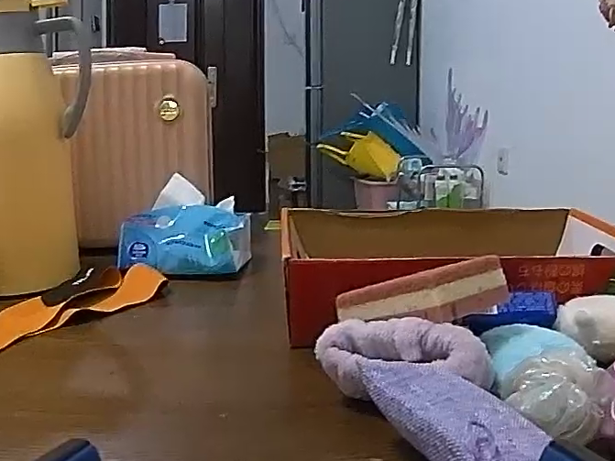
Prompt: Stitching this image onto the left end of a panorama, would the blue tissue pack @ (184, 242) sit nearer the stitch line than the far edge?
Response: no

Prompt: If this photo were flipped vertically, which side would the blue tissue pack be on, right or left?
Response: left

